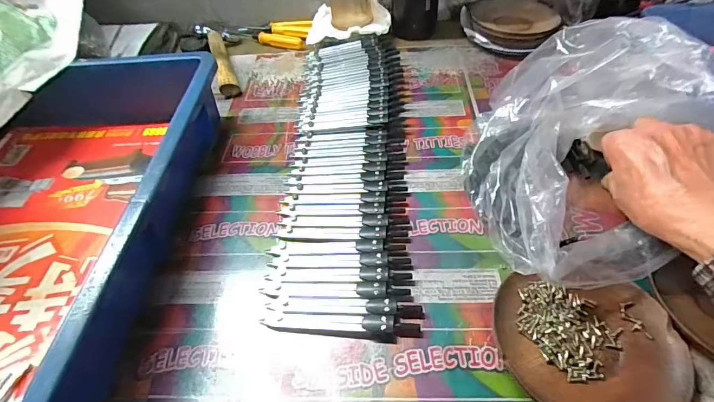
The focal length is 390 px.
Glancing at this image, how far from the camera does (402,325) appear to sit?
0.276 m

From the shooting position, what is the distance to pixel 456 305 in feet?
0.953

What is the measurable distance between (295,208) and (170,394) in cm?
17.0

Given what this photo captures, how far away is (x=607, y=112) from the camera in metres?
0.334

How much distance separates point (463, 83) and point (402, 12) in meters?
0.146

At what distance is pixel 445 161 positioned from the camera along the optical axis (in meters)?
0.393

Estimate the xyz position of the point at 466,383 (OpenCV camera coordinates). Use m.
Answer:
(0.071, 0.119, 0.253)

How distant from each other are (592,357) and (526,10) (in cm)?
47.7

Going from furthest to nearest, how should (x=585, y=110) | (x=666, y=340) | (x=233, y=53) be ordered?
1. (x=233, y=53)
2. (x=585, y=110)
3. (x=666, y=340)

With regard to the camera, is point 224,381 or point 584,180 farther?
point 584,180

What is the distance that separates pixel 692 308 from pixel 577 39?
0.845ft

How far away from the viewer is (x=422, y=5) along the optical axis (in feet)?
1.704

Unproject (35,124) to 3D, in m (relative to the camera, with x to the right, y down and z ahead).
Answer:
(-0.370, -0.088, 0.449)

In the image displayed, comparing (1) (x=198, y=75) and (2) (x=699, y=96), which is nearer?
(2) (x=699, y=96)

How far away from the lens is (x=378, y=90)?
44.7 cm

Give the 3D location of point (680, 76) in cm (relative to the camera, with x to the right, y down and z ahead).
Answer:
(26.1, -10.1, 31.2)

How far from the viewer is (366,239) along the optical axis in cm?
32.5

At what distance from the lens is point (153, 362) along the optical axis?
0.275 metres

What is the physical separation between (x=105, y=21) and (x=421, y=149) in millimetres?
480

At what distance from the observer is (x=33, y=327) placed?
294mm

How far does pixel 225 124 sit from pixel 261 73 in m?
0.113

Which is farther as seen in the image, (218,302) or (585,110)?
(585,110)

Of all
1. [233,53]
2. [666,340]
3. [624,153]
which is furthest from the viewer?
[233,53]
